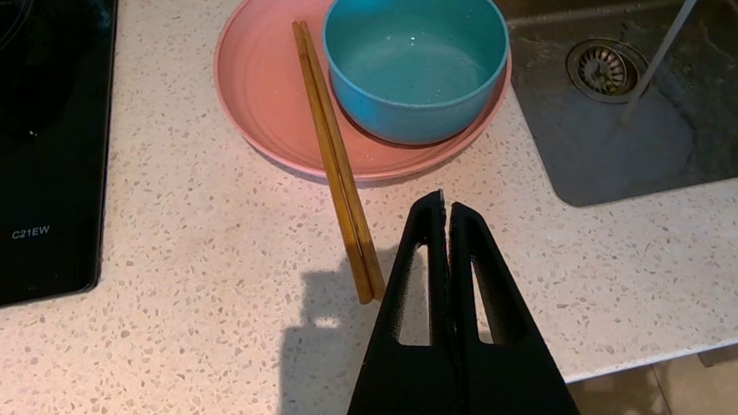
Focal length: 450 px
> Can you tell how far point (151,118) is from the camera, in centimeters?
33.1 centimeters
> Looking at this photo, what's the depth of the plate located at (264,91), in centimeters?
32.4 centimeters
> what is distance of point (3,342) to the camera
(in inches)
10.5 inches
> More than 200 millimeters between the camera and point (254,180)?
Yes
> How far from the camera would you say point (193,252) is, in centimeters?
28.7 centimeters
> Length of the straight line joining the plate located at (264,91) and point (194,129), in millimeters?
55 millimeters
